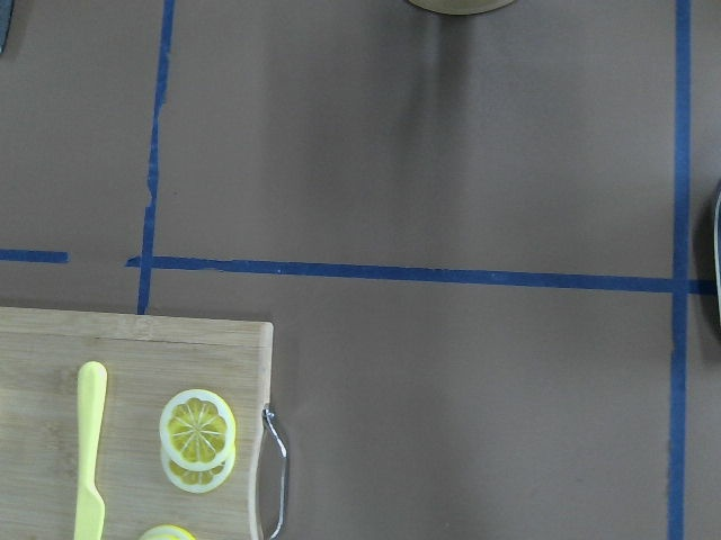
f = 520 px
* **depth of point (367,213):** 39.9 centimeters
* **depth of point (435,93):** 39.7 centimeters
* **depth of point (612,239):** 36.9 centimeters
* **depth of point (496,196):** 38.4 centimeters
* **depth of point (274,167):** 41.4 centimeters
* **depth of point (187,276):** 41.9 centimeters
* **distance from point (274,167) to point (367,213):** 8.5 centimeters
